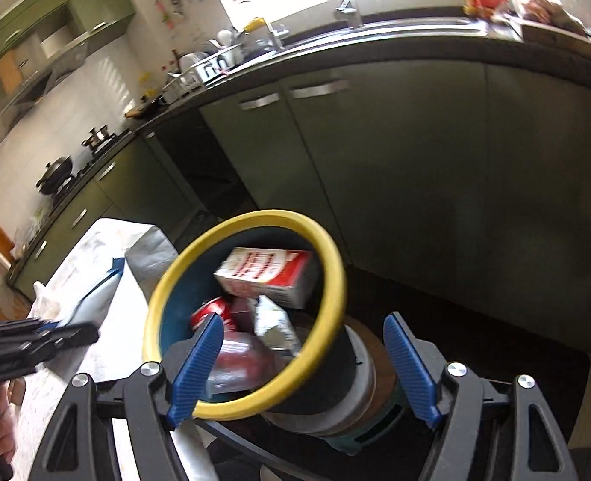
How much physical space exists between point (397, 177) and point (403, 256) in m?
0.276

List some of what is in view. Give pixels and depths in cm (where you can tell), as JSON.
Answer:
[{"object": "carton", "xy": [267, 274], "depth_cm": 27.3}, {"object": "round stool", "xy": [348, 419]}, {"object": "bin", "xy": [327, 312], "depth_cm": 18.8}, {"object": "wrapper", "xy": [92, 295]}]

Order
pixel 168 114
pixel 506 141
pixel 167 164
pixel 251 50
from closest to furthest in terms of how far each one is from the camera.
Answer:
pixel 506 141 < pixel 168 114 < pixel 251 50 < pixel 167 164

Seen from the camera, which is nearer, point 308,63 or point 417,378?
point 417,378

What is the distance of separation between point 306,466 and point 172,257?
27.80 inches

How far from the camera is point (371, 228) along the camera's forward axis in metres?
0.682

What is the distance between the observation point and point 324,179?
0.653m

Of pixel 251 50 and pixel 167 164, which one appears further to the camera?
pixel 167 164

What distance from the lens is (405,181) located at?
1.587 feet

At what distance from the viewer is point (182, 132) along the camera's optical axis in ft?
3.099

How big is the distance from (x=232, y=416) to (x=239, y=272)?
16.5 centimetres

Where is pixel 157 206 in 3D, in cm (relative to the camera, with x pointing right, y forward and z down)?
(-89.2, 152.2, -22.6)

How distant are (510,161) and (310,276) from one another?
35.9 cm

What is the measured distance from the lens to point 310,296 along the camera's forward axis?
10.54 inches

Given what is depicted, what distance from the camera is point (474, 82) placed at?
25.0 centimetres

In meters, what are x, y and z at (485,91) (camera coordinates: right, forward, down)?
(0.261, 0.249, -0.211)

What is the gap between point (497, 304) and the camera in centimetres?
53.9

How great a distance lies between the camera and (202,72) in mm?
967
